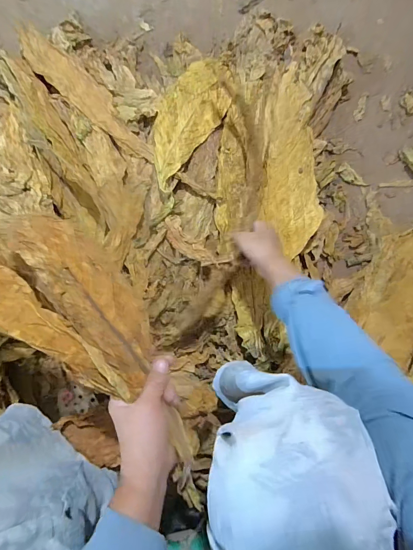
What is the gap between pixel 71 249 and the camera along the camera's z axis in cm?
39.3

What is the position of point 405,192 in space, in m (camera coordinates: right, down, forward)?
(0.464, -0.191, 0.719)

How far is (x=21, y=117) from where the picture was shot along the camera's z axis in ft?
1.778

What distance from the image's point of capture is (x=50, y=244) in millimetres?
385

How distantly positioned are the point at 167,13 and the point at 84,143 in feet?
1.206

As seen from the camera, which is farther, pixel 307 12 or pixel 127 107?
pixel 307 12

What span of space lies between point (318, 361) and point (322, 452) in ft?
0.579

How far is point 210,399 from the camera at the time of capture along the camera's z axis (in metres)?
0.424

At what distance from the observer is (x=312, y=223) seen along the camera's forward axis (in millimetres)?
602

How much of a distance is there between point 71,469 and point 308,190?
0.600 metres

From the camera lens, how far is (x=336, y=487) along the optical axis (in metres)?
0.180

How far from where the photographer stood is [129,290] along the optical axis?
1.287 feet

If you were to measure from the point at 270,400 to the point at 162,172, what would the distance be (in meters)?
0.424

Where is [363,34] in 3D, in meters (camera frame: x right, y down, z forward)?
(0.368, -0.564, 0.724)

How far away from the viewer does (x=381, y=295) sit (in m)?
0.625

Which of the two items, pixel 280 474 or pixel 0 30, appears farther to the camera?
pixel 0 30

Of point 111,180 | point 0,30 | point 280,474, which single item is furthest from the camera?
point 0,30

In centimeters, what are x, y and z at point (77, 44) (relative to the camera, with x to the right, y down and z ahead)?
(-25.6, -45.9, 61.9)

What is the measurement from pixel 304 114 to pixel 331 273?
337 mm

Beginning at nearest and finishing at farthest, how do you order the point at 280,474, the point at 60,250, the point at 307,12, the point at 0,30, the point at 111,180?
the point at 280,474, the point at 60,250, the point at 111,180, the point at 0,30, the point at 307,12

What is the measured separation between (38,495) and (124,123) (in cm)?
56.7

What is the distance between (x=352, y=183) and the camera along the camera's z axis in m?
0.700
